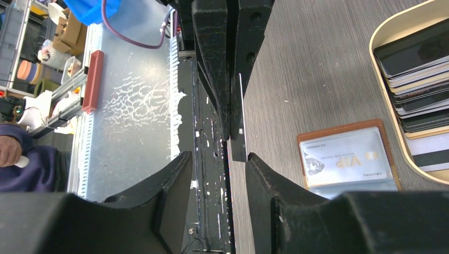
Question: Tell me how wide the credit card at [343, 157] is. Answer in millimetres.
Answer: 61 mm.

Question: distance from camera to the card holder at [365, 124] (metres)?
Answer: 0.282 m.

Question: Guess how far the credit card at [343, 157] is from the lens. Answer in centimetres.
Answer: 28.3 cm.

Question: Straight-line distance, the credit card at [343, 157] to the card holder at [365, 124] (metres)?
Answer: 0.049 m.

